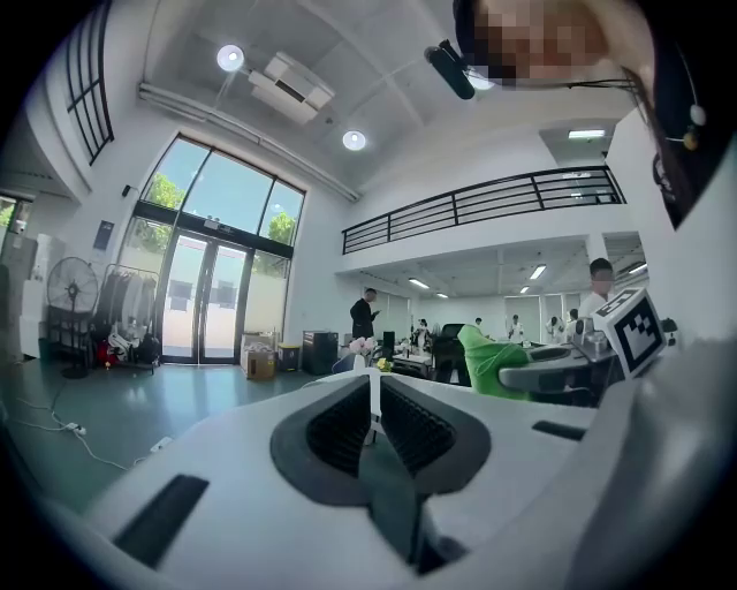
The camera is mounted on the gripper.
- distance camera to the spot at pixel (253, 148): 2.8 metres
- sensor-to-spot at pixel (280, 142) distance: 3.0 metres
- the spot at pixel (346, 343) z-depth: 4.7 metres
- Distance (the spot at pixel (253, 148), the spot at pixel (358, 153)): 2.7 metres
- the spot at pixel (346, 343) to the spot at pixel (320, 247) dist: 2.7 metres
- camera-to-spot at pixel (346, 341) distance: 4.7 metres
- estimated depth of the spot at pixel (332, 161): 4.2 metres
